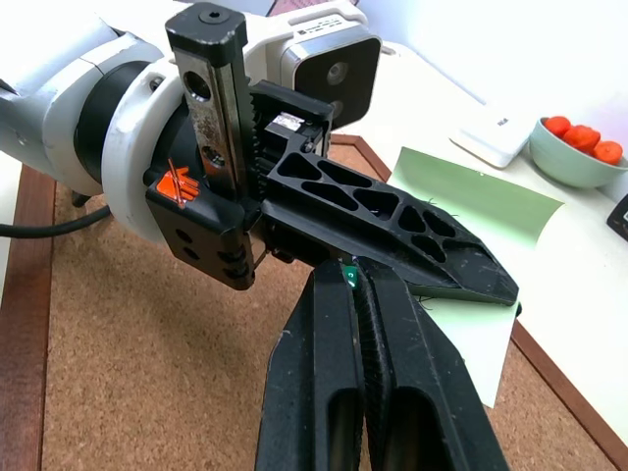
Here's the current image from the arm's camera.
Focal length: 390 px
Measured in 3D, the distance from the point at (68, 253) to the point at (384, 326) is 192 mm.
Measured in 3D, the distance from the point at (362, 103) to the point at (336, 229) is 78 mm.
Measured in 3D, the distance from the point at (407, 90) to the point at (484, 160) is 196 mm.
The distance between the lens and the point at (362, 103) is 161 mm.
